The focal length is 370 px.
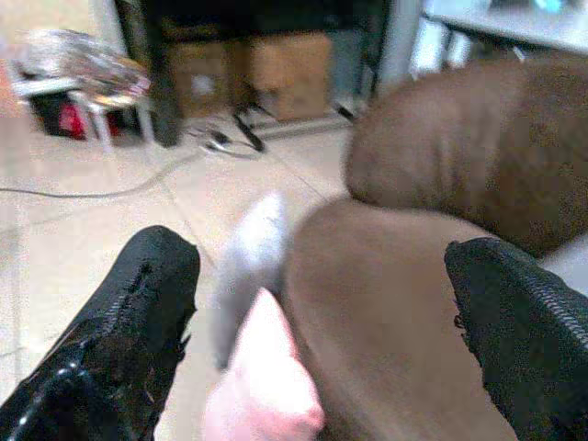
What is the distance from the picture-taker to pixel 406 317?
60.4 centimetres

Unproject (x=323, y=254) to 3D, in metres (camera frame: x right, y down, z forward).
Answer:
(0.054, 0.072, 0.734)

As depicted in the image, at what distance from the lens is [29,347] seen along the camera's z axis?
3.257 feet

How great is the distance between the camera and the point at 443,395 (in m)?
0.512

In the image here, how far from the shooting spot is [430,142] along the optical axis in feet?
2.703

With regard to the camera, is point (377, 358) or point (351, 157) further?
point (351, 157)

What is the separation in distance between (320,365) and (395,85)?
62.9 cm

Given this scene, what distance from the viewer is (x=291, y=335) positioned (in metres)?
0.681

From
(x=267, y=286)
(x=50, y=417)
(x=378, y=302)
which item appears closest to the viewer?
(x=50, y=417)

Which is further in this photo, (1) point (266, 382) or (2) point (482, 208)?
(2) point (482, 208)

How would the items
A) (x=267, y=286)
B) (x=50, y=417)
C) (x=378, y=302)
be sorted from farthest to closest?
(x=267, y=286)
(x=378, y=302)
(x=50, y=417)

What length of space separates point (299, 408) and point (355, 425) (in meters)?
0.082

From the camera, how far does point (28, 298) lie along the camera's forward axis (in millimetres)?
1121

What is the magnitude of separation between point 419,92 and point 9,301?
50.12 inches

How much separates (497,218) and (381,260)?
1.035 ft

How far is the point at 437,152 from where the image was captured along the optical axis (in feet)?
2.720

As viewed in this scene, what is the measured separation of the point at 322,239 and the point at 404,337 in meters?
0.266

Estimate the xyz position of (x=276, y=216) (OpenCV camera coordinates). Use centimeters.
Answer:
(-4.6, -0.4, 85.6)

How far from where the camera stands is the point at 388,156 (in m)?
0.833

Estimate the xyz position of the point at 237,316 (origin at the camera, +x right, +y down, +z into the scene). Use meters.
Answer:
(-0.131, 0.219, 0.832)

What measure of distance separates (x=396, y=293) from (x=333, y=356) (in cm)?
15.5

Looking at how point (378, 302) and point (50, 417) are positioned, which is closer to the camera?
point (50, 417)

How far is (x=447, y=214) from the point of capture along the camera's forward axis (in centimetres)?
89.0
